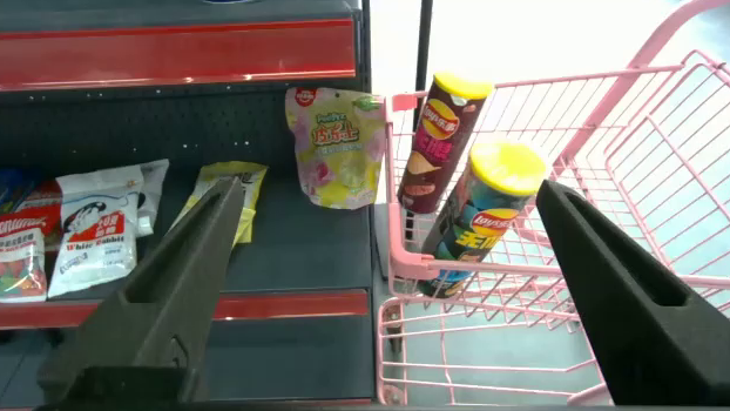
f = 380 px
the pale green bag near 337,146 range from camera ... 64.7cm.
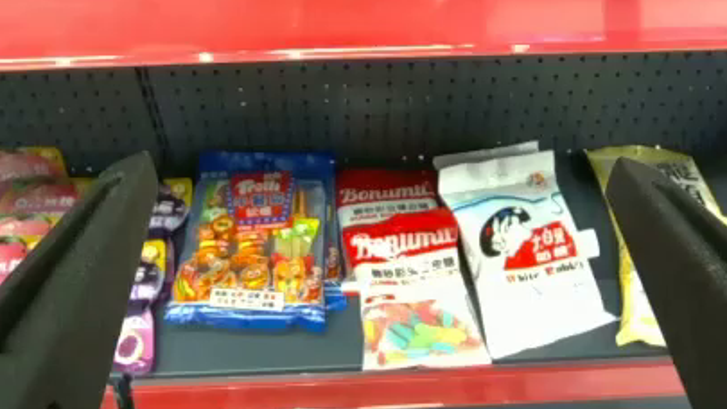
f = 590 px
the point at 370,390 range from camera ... 58.6cm.
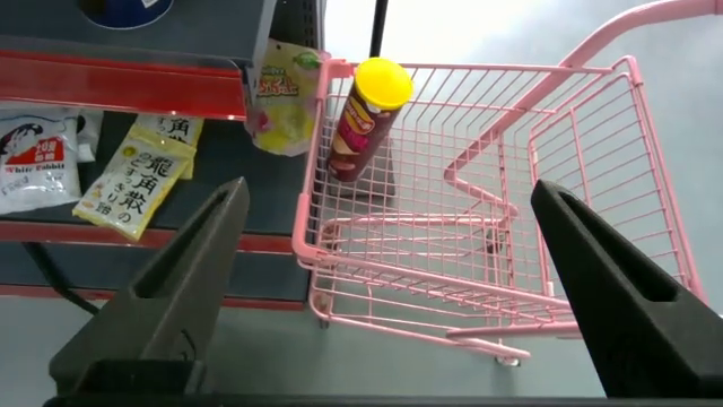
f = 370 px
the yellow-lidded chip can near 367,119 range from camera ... 44.0cm.
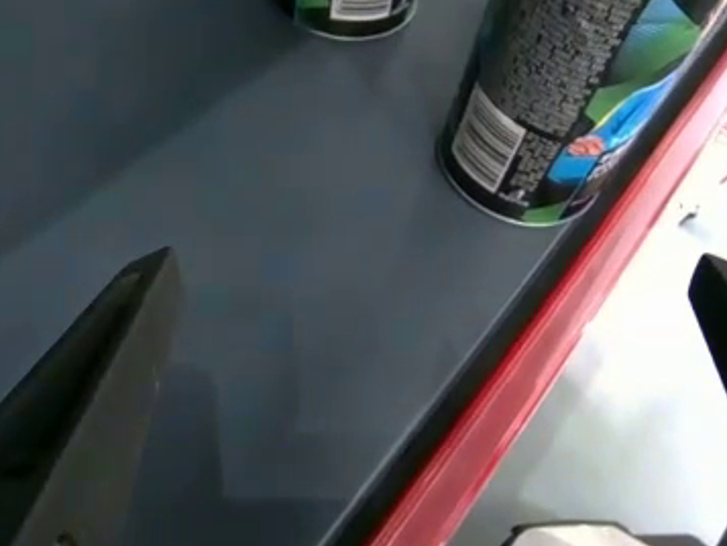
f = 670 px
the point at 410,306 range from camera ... 22.4cm.
